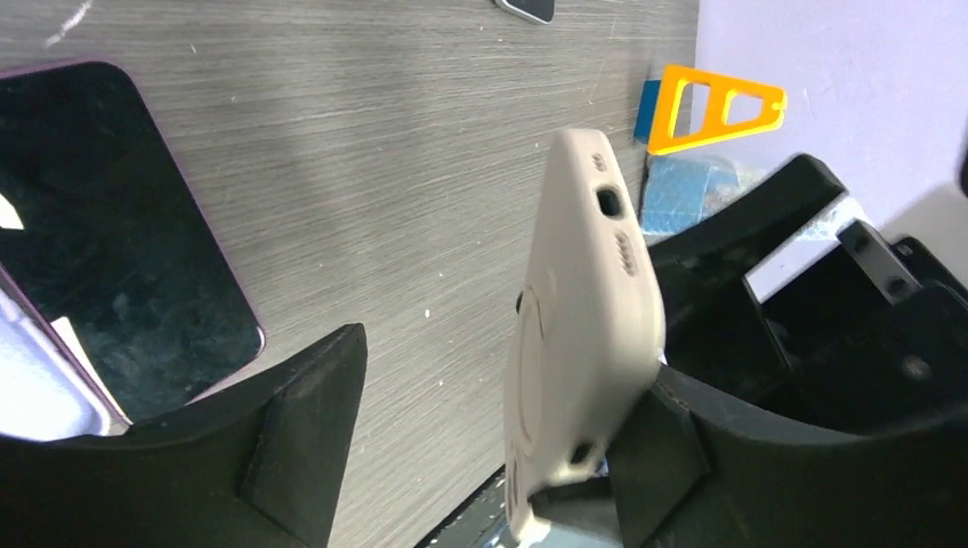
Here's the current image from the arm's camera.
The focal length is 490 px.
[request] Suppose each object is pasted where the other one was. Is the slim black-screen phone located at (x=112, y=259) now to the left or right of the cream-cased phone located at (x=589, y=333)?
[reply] right
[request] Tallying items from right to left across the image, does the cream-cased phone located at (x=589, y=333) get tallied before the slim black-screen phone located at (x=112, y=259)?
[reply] yes
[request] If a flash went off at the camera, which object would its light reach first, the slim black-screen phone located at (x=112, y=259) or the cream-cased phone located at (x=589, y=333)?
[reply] the cream-cased phone
